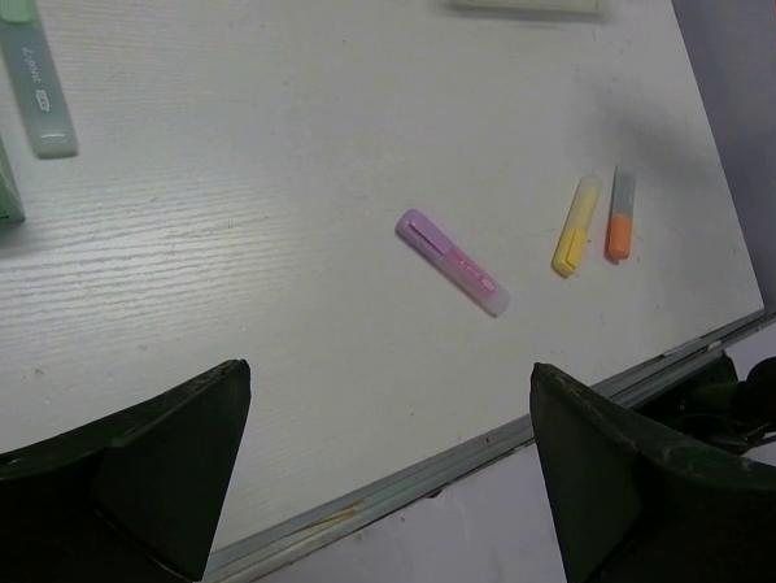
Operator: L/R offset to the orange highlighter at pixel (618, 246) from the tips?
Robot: 22.0 cm right
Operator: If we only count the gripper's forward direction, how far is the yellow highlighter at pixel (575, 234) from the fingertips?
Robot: 29.2 cm
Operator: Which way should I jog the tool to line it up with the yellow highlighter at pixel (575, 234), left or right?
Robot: right
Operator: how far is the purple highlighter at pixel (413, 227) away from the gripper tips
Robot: 26.5 cm
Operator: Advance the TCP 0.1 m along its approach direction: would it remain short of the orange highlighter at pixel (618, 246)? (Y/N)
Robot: Y
